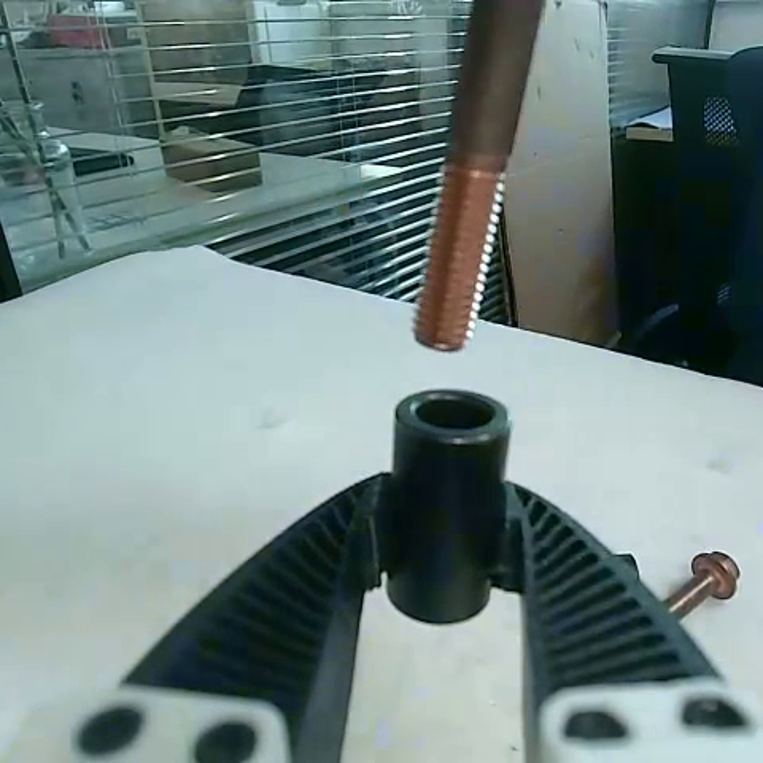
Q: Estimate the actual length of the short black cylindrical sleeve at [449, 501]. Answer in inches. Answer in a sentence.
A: The physical length of the short black cylindrical sleeve at [449, 501] comes to roughly 1.7 inches.
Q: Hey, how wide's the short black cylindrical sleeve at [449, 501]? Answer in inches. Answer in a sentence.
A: Width-wise, the short black cylindrical sleeve at [449, 501] comes in at 0.8 inches.
